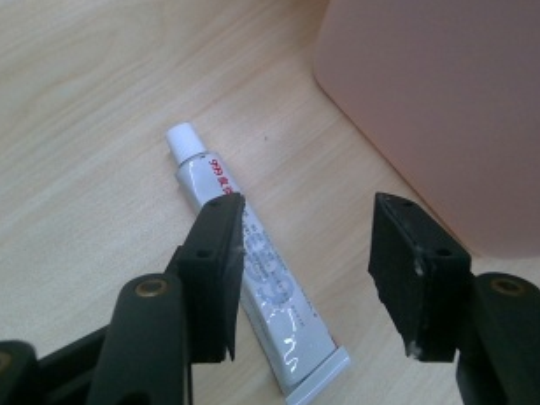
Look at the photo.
estimated depth of the white tube seen at (255,267) (m) = 0.16
